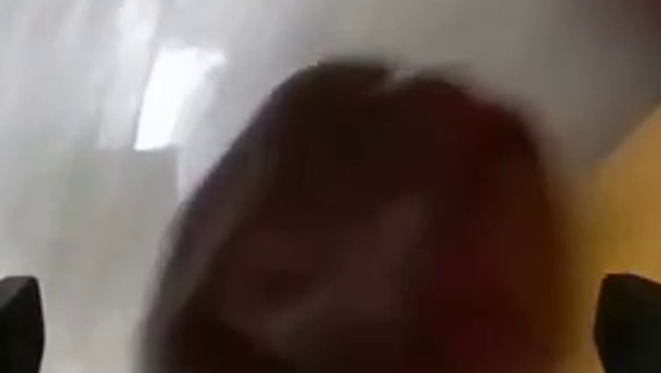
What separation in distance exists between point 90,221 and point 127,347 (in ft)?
0.092

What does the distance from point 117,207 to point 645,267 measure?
9.9 cm

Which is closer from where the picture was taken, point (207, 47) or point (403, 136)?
point (403, 136)

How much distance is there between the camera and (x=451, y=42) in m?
0.159

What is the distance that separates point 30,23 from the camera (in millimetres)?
155

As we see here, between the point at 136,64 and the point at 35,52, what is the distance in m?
0.021

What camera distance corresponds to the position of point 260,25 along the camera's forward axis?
0.516 ft

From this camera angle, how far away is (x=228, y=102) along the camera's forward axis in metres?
0.159

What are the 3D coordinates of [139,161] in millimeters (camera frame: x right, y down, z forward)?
(-40, -5, 159)

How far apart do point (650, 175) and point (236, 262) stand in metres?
0.070

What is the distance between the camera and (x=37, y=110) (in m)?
0.157

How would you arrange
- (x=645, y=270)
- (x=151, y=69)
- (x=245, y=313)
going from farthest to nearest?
(x=151, y=69) > (x=645, y=270) > (x=245, y=313)

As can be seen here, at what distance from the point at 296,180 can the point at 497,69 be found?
67 mm

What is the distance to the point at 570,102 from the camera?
0.162 m

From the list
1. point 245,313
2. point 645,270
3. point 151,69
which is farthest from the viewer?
point 151,69

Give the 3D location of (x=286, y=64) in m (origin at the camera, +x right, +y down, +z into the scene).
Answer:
(-0.009, -0.025, 0.158)

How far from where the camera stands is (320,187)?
110mm

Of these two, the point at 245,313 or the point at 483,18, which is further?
the point at 483,18

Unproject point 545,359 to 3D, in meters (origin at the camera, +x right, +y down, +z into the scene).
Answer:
(0.031, 0.025, 0.119)

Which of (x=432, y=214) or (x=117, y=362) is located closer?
(x=432, y=214)

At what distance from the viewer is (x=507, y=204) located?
0.117 m

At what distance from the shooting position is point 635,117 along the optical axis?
0.163m

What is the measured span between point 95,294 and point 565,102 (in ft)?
0.341
